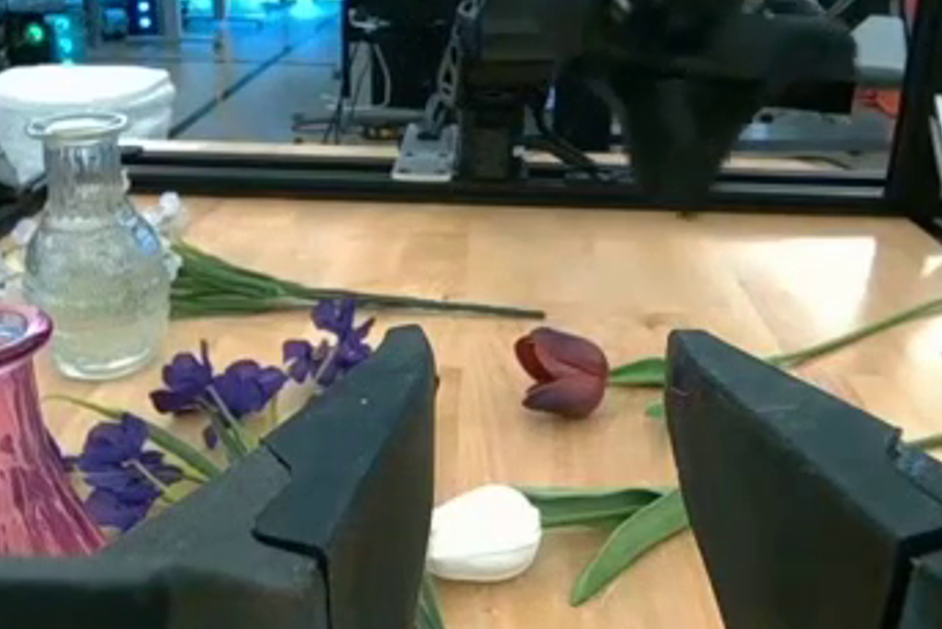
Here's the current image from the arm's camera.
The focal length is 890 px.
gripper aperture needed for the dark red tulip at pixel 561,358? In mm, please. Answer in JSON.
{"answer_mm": 44}
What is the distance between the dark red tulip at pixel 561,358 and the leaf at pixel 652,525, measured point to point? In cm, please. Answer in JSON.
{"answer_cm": 10}
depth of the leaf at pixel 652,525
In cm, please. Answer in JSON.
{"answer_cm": 36}
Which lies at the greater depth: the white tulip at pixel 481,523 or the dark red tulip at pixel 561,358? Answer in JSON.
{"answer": "dark red tulip"}
